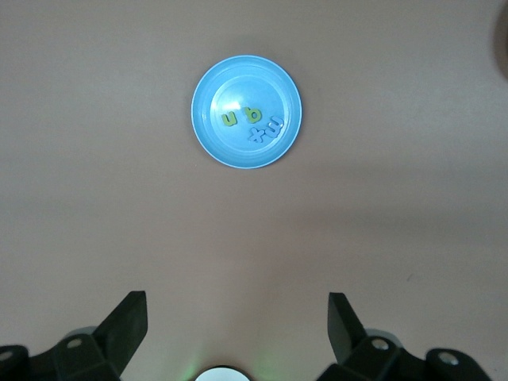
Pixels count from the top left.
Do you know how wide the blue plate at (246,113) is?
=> That'd be about 19.9cm.
